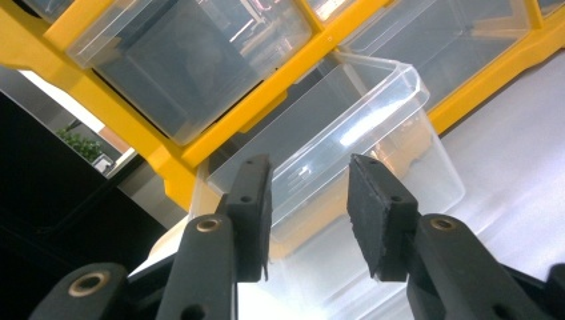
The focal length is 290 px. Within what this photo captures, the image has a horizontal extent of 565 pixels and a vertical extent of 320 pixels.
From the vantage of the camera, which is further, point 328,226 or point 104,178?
point 104,178

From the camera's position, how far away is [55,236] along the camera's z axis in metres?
1.15

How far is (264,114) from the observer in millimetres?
190

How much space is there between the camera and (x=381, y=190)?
7.3 centimetres

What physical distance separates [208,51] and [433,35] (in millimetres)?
151

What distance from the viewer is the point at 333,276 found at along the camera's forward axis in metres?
0.20

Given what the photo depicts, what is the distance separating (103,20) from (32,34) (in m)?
0.04

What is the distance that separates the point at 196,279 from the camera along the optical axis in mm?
48

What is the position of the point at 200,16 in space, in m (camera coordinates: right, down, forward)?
(-0.049, -0.085, 0.171)

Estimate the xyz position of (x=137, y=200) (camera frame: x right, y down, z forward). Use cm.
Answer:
(-62.8, 17.6, 125.0)

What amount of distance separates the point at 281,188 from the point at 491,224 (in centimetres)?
12.3

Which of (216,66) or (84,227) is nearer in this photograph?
(216,66)

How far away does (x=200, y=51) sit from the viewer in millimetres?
179

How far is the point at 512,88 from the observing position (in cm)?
21.0

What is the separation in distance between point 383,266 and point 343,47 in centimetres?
14.3

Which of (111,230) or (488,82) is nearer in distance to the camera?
(488,82)

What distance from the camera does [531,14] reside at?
0.638 ft
